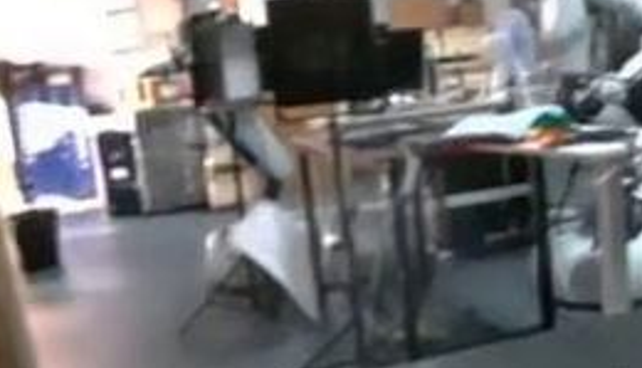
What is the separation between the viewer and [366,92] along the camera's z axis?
234.2 centimetres

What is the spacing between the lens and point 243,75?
10.451ft

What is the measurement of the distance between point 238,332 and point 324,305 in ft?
1.242

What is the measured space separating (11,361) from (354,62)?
147.5cm

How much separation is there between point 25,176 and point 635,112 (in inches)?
211.35

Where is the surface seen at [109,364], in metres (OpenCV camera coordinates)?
(-0.804, 0.700, 3.263)

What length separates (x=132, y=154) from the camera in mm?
6616

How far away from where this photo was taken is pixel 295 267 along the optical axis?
3.429 meters

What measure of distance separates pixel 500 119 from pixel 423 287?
63.97 inches

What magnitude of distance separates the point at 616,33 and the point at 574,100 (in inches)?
15.75

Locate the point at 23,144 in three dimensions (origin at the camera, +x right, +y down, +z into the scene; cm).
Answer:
(-234.7, -31.0, 688.9)

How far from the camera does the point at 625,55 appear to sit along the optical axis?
2999 millimetres

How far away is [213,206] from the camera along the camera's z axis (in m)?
6.471

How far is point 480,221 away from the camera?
424.8cm

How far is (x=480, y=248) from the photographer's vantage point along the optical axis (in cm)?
410.3

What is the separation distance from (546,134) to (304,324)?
1725 mm

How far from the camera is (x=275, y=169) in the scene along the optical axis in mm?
4061

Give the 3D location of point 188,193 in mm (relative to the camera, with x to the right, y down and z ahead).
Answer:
(-1001, 81, 6530)
